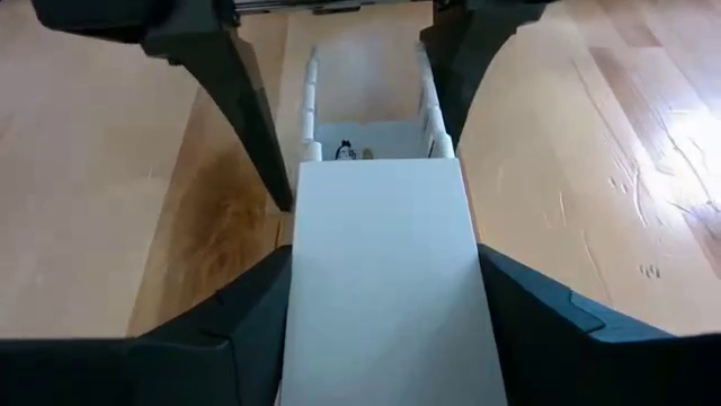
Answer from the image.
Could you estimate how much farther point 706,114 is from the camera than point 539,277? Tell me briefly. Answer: About 11 centimetres.
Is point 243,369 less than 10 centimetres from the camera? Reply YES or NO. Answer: YES
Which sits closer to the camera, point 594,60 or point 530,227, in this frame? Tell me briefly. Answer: Point 530,227 is closer.
